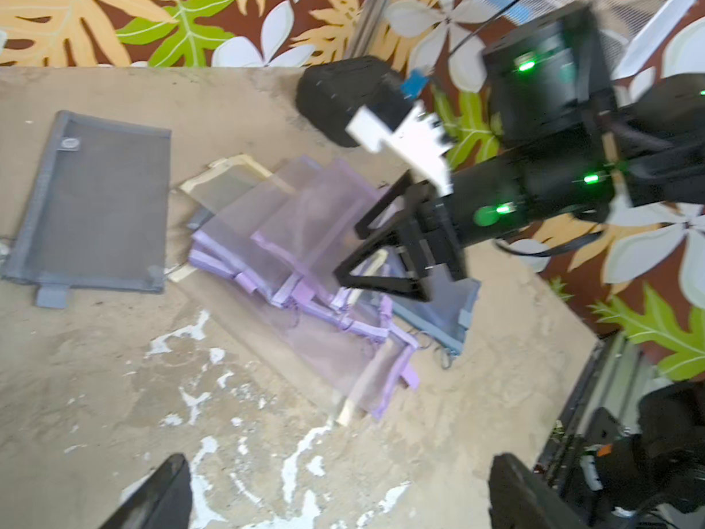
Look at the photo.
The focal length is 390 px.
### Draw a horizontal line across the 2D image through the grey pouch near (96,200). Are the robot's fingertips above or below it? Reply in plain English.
The robot's fingertips appear below the grey pouch near (96,200) in the 2D image.

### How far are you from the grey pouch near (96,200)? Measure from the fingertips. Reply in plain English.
The straight-line distance between the gripper tips and the grey pouch near (96,200) is 407 millimeters.

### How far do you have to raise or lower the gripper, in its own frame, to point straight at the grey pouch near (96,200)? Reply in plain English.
The TCP, moving up or down in the gripper frame to center on the grey pouch near (96,200), needs to go 40 millimeters down.

